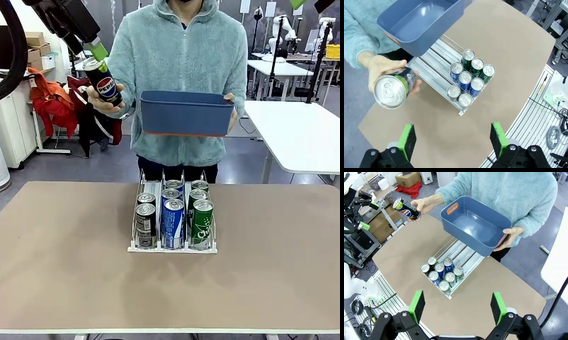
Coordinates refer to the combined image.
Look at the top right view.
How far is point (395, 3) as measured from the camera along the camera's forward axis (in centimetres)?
40.7

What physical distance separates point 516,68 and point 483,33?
267 mm

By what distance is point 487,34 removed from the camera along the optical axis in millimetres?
755

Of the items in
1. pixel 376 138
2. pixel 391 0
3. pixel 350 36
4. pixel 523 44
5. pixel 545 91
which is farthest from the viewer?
pixel 545 91

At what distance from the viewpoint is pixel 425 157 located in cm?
59.7

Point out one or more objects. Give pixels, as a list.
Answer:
- low white three-lane wire-railed dispenser (433, 58)

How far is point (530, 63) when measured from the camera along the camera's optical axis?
2.346ft

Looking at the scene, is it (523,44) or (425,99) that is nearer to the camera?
(425,99)

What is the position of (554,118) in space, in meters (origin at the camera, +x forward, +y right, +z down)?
(0.767, 0.656, 0.230)

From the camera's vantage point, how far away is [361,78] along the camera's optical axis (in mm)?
1616

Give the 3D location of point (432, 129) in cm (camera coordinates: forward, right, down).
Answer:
(63.1, -10.7, 21.3)

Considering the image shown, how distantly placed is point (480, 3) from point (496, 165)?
3.125ft

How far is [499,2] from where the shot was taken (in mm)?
830

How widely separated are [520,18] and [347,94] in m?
2.128

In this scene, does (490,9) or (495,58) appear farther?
(490,9)

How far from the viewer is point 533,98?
0.802m

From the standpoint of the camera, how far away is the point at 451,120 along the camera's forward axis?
2.108 ft
